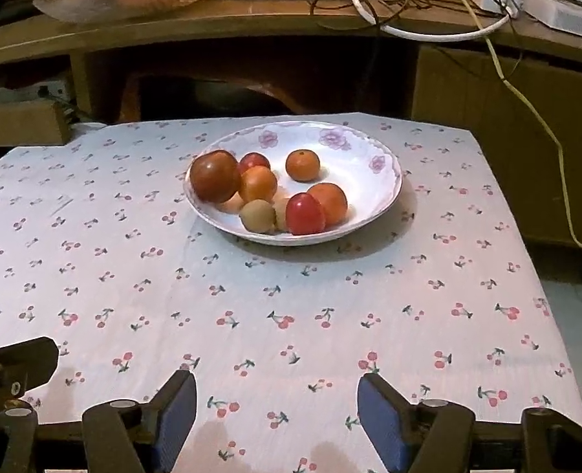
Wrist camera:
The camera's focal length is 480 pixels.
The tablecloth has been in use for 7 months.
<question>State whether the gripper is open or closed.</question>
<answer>Open.</answer>
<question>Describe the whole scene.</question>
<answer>A white oval dish with a floral pattern holds several round red, orange, brown and greenish items that look like fruits or vegetables. It sits on a table covered with a white cloth printed with small red and green motifs. Behind the table is a wooden shelf with cables, and dark gripper parts show along the bottom of the view.</answer>
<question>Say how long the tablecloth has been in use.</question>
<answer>The tablecloth has been in use for 7 months.</answer>
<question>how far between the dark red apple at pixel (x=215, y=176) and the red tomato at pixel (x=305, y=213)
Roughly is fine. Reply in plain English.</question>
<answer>About 3in, straight-line.</answer>
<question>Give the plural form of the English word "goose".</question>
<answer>The plural of "goose" is "geese".</answer>
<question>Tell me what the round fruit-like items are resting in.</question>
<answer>A white dish with a floral pattern.</answer>
